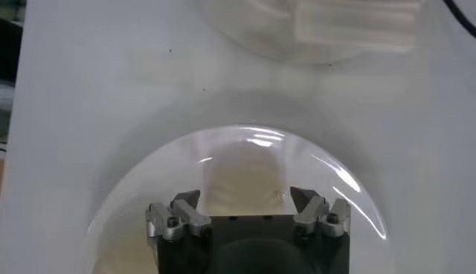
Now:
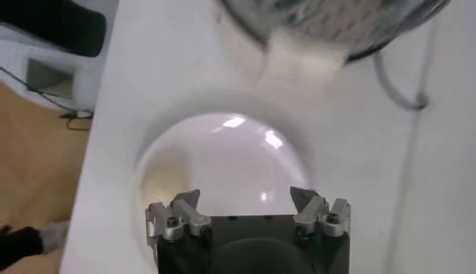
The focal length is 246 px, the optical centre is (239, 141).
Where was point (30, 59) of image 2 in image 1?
out of view
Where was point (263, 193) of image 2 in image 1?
hidden
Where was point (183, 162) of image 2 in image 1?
hidden
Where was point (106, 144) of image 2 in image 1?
[32, 209]
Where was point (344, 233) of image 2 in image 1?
on the gripper
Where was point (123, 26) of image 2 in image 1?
[41, 15]
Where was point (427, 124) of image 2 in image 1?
out of view
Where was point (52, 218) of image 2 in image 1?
out of view
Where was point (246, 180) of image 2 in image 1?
hidden
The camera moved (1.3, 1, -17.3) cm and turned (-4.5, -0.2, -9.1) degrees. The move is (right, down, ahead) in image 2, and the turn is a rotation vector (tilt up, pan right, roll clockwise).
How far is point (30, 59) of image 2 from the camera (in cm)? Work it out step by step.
Same point in image 1: out of view, so can't triangulate
Estimated depth ~ 89.2 cm
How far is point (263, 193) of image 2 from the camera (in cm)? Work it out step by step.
Same point in image 1: hidden, so can't triangulate
Estimated depth ~ 44.4 cm
